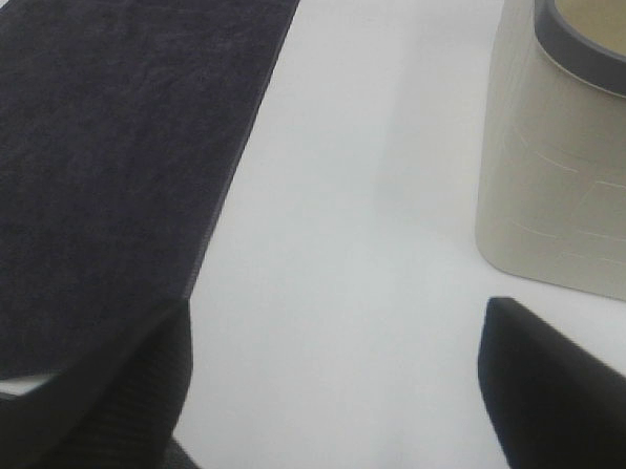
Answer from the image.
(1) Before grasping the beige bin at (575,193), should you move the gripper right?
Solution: yes
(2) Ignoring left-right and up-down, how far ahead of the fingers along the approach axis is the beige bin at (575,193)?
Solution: ~207 mm
